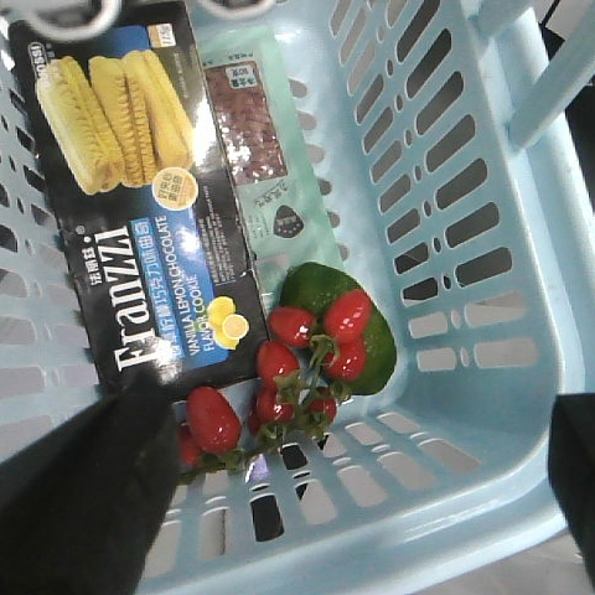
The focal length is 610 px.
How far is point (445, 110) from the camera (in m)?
0.271
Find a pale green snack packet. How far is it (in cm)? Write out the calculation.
Location: (286, 222)
Endpoints: (237, 30), (297, 264)
Size in pixels = sqrt((297 - 237)**2 + (264 - 30)**2) = 242 px
Actual size ~ 14.8 cm
Depth = focal length * actual size / size in pixels = 610 * 14.8 / 242 = 37.3 cm
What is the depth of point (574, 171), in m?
0.221
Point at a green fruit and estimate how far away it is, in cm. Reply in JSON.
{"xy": [314, 285], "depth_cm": 34.7}
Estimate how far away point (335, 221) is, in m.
0.389
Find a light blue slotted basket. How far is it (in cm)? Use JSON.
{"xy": [465, 228], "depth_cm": 27.5}
